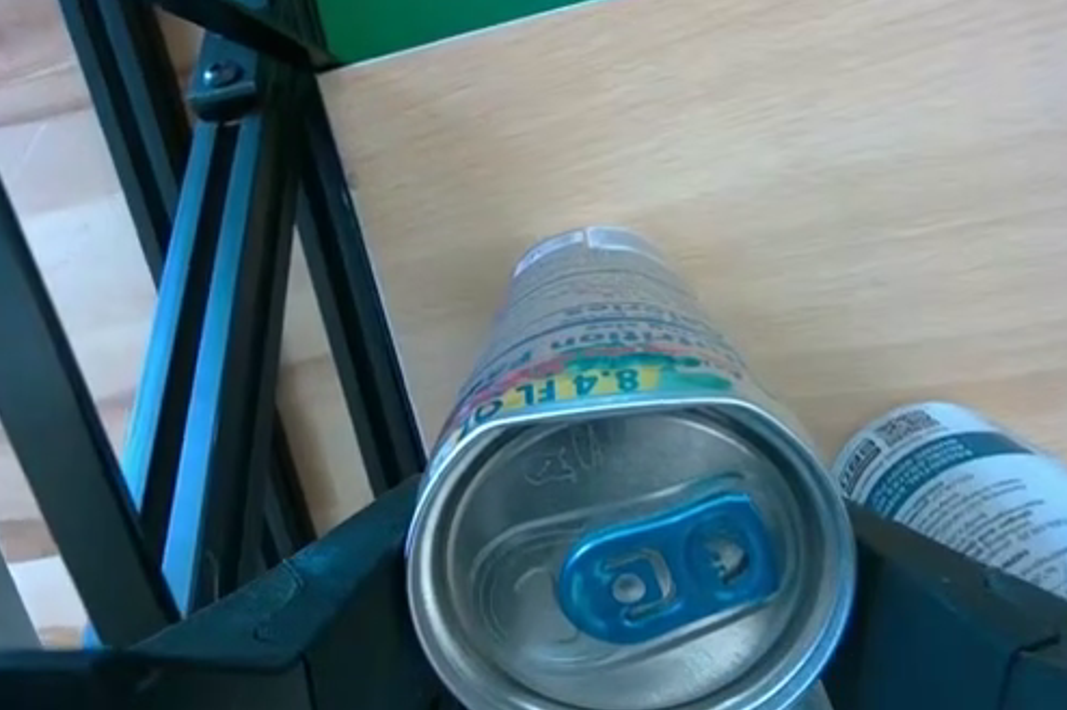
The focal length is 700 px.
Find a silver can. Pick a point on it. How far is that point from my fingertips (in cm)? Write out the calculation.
Where the fingertips would meet: pixel (613, 506), depth ≈ 11.0 cm
Silver can: pixel (631, 540), depth ≈ 7.9 cm
Ahead = object depth - fingertip depth = 7.9 - 11.0 = -3.1 cm
Right of the fingertips ≈ -0.1 cm
Down from the fingertips ≈ -0.1 cm
Straight-line distance = sqrt(ahead^2 + right^2 + down^2) = sqrt((-3.1)^2 + (-0.1)^2 + (-0.1)^2) = 3.1 cm
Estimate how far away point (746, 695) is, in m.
0.080
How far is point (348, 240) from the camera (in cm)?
22.4
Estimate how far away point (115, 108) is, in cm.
22.2
